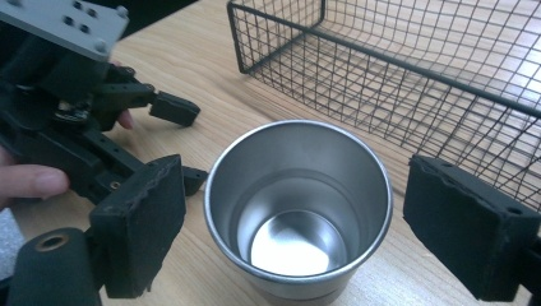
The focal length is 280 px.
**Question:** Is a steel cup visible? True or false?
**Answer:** True.

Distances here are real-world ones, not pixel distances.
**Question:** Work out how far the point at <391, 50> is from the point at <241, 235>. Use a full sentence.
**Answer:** distance from the point at <391, 50> to the point at <241, 235> is roughly 0.268 m

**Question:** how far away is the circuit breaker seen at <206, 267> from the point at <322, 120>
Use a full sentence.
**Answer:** I can't see the circuit breaker here.

